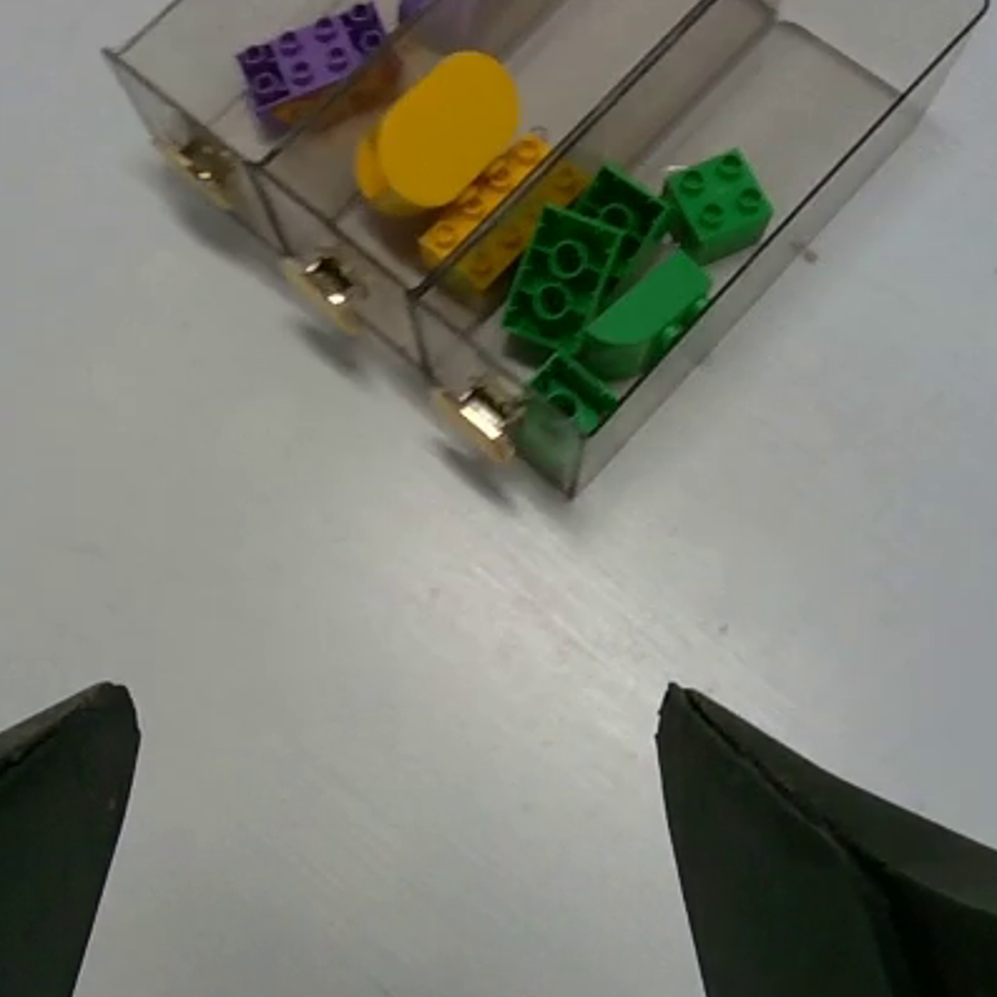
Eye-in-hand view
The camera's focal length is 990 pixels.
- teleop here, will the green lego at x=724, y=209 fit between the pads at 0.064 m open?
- yes
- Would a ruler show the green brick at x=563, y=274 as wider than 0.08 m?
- no
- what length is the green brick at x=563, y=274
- 0.05 m
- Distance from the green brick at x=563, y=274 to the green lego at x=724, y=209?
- 0.07 m
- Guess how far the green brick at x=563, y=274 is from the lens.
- 0.36 m
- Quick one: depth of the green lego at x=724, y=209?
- 0.37 m
